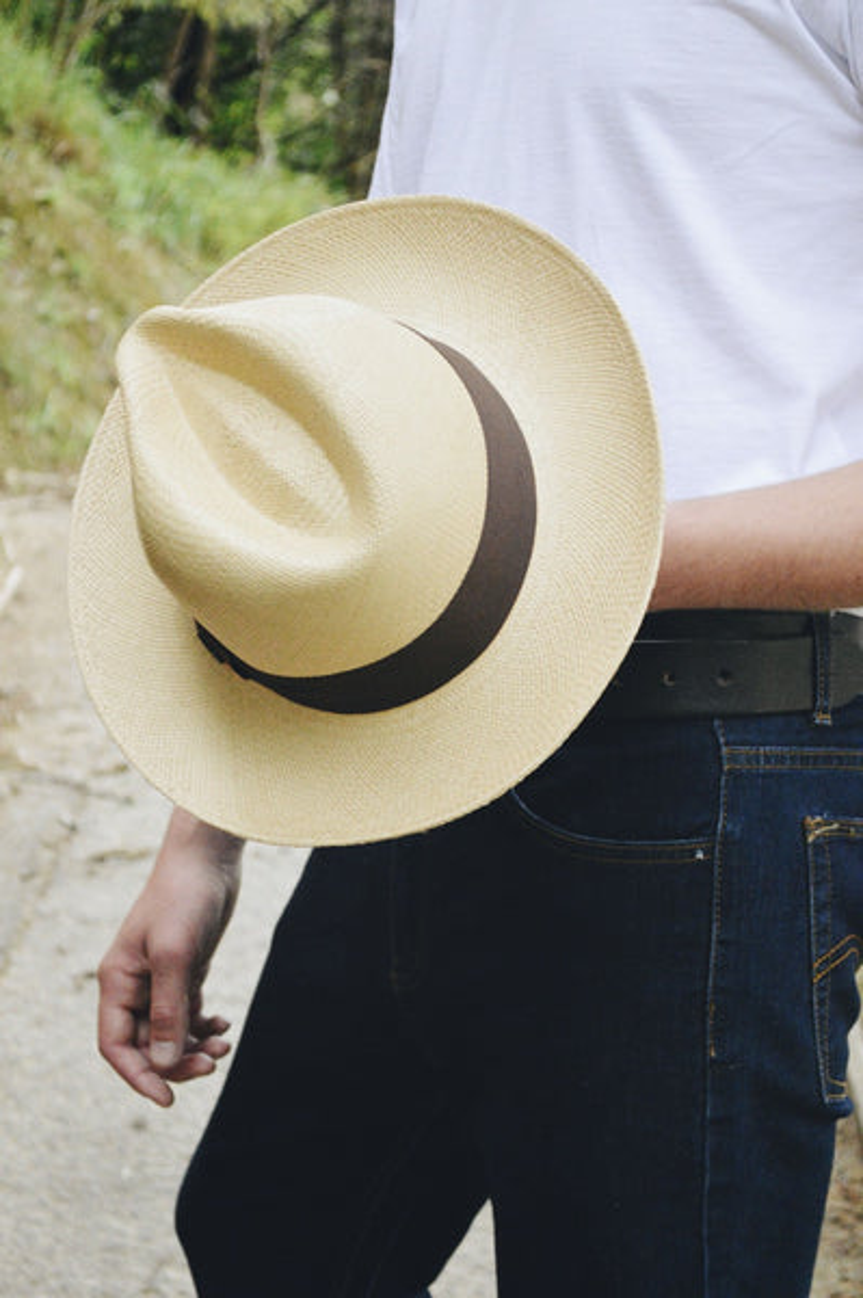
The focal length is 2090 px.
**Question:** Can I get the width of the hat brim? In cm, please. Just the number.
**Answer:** 28.1

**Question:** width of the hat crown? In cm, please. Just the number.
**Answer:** 16.7

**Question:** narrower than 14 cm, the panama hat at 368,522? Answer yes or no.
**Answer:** No

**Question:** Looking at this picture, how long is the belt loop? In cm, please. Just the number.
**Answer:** 5.6

